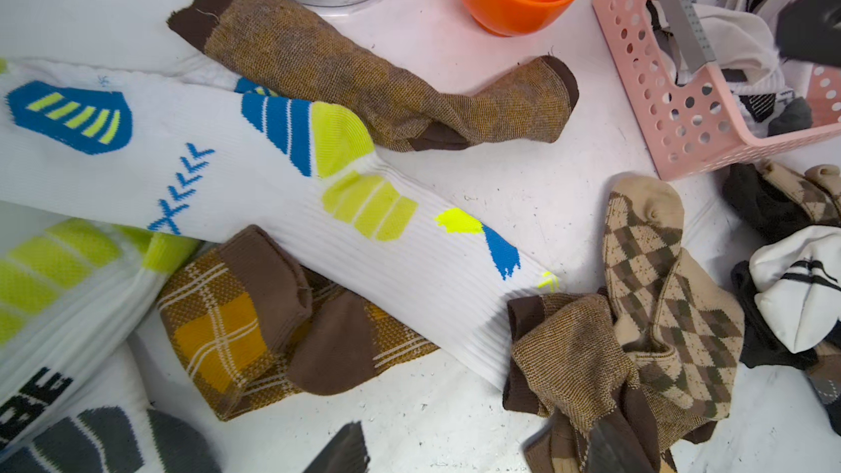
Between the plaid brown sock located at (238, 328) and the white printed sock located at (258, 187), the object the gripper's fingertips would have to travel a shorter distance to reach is the plaid brown sock.
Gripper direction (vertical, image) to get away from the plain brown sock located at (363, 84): down.
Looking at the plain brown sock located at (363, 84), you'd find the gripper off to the right in this shot.
